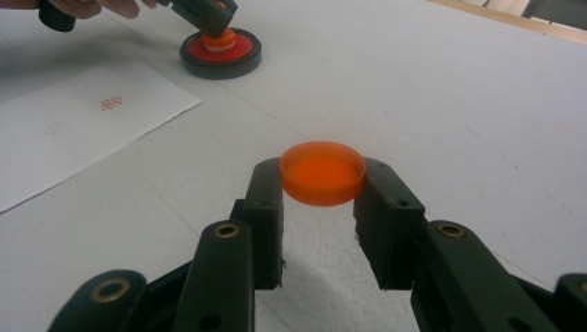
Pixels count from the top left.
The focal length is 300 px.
How far back from the lens is the surface at (278,90)?
A. 5 inches
B. 9 inches
B
Estimate, in the real 3D scene, the distance from the surface at (134,223) to the surface at (367,235).
A. 5 inches
B. 8 inches
A
i need the depth for the surface at (134,223)
A. 12 inches
B. 6 inches
B
